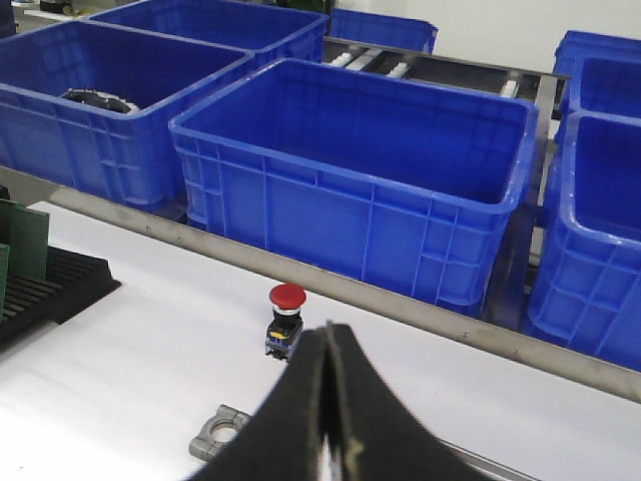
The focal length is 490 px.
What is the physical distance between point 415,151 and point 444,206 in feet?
1.067

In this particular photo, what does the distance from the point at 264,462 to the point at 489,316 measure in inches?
21.81

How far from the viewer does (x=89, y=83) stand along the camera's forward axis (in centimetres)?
103.9

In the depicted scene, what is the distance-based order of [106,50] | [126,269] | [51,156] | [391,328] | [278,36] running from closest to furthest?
[391,328]
[126,269]
[51,156]
[106,50]
[278,36]

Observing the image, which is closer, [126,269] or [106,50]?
[126,269]

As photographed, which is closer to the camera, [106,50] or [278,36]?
[106,50]

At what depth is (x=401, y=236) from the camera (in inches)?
22.10

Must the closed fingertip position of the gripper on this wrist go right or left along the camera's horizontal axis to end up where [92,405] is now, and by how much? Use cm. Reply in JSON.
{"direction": "left", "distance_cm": 20.9}

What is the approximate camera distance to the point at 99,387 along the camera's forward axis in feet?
1.565

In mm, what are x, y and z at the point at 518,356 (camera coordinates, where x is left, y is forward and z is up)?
(-229, 566, -145)

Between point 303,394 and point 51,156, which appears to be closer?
point 303,394

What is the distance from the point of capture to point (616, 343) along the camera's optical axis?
20.59 inches

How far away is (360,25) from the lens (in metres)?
2.116

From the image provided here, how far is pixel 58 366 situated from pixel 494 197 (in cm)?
65.1

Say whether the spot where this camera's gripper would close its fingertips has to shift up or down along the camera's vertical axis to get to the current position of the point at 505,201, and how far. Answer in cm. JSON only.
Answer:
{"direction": "up", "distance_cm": 6.0}

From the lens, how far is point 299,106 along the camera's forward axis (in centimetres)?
87.1

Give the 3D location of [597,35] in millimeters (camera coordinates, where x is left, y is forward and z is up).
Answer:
(-833, 1481, 576)

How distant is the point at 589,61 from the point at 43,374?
1009 mm

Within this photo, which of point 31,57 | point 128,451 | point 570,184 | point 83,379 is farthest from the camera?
point 31,57

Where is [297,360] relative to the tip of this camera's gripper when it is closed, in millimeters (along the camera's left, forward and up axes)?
(7, -20, 6)

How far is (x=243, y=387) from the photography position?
0.493 m

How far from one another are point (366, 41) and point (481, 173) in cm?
151.2

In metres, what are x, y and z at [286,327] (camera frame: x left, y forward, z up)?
(0.032, 0.515, -0.102)

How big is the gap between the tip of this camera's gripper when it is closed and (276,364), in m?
0.427

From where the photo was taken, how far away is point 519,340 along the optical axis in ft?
1.826

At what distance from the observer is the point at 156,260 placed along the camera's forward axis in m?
0.680

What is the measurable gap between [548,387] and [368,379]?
526 mm
